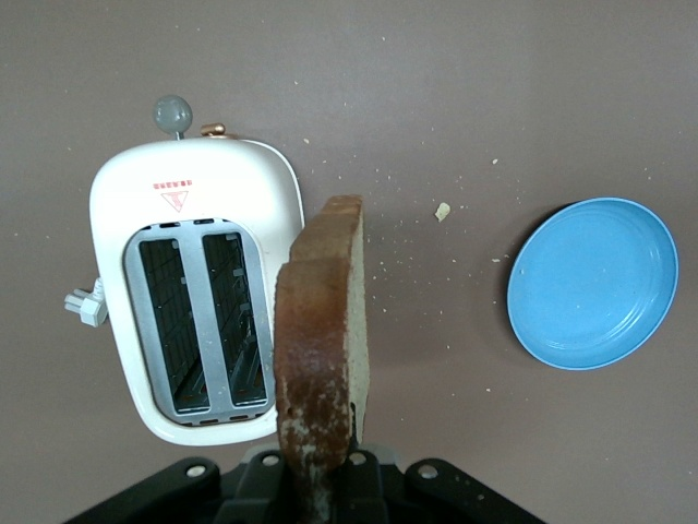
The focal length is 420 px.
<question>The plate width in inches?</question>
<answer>approx. 7.8 inches</answer>
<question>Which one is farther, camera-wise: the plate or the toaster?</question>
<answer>the plate</answer>
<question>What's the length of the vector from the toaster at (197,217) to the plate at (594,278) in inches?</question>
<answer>approx. 17.1 inches</answer>
